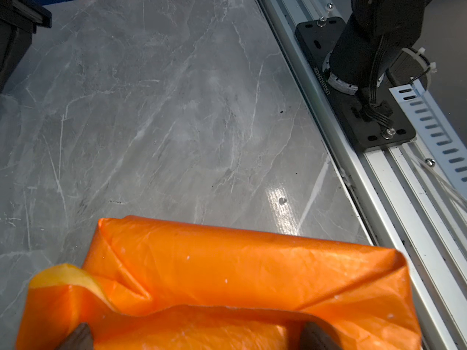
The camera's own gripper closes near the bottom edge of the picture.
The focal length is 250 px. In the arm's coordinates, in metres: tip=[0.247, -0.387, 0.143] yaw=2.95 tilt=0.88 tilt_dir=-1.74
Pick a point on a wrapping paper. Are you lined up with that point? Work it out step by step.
Wrapping paper: pixel (235, 271)
Going straight down, the gripper lands at: (199, 336)
Error right in the picture: about 0.016 m
Error up in the picture: about 0.023 m
Picture right, in the arm's axes = (cos(yaw), sin(yaw)) = (cos(2.95), sin(2.95)) = (-0.982, 0.190)
Picture up, in the arm's axes = (-sin(yaw), cos(yaw)) = (-0.190, -0.982)
Move = error right * picture right + error up * picture up = 0.016 * (-0.982, 0.190) + 0.023 * (-0.190, -0.982) = (-0.020, -0.020) m
New position = tip + move = (0.247, -0.387) + (-0.020, -0.020) = (0.227, -0.407) m
Length of the move = sqrt((-0.020)^2 + (-0.020)^2) = 0.028 m
Lined up (within 0.02 m)? 0.028 >= 0.02, so no
